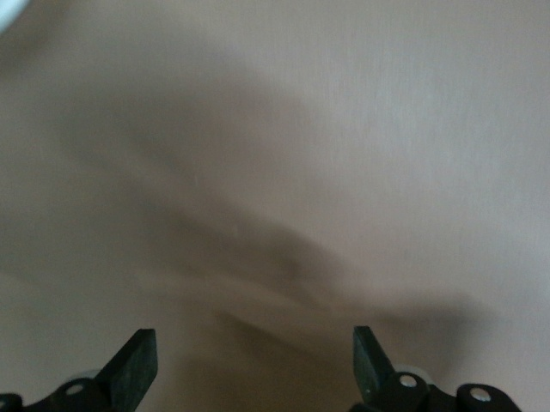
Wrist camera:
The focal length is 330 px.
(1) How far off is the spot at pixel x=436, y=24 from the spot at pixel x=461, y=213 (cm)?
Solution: 9.3 cm
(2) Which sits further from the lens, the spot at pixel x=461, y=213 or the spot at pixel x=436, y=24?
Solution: the spot at pixel x=461, y=213
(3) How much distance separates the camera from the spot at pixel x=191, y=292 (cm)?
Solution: 19.0 cm
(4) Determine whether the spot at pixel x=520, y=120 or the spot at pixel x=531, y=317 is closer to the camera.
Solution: the spot at pixel x=520, y=120
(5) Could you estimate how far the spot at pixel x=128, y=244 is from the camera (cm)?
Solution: 18.0 cm
